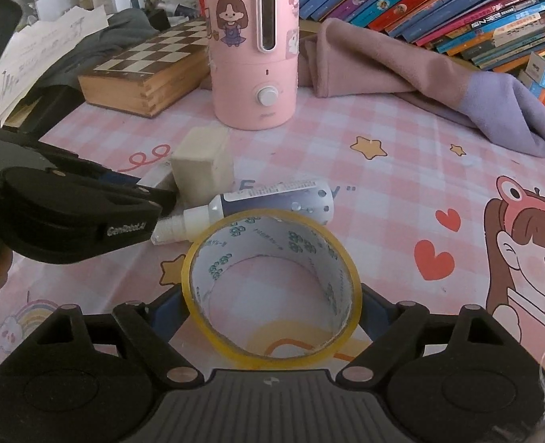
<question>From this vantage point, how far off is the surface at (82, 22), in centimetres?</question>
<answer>39.2 cm</answer>
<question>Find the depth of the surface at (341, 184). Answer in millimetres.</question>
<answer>238 mm</answer>
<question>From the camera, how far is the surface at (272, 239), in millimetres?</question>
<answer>166 mm</answer>
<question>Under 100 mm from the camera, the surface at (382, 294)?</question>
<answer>no</answer>
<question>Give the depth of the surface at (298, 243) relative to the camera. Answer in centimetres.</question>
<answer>15.6 cm</answer>
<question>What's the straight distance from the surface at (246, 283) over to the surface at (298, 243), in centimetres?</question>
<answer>5.0 cm</answer>
